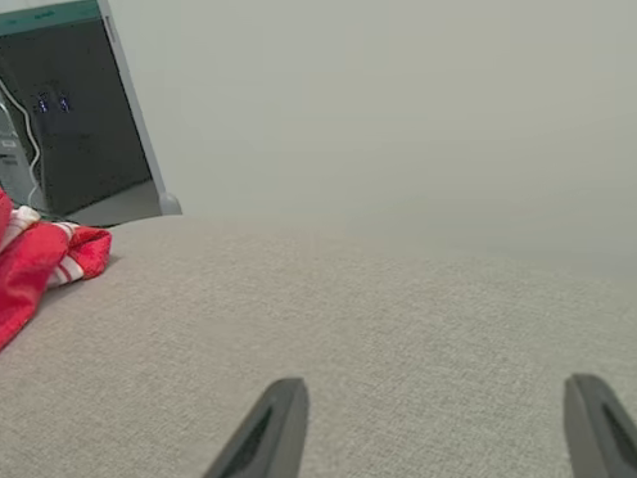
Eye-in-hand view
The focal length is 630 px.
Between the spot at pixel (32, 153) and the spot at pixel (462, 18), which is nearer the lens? The spot at pixel (462, 18)
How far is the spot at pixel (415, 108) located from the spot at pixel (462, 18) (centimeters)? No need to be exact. 11 cm
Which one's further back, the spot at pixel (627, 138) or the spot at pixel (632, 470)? The spot at pixel (627, 138)
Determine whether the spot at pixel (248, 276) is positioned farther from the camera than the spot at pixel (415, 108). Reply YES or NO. NO
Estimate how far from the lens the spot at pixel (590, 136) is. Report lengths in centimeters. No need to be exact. 62 cm
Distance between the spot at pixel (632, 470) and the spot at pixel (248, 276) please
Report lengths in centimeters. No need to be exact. 37 cm
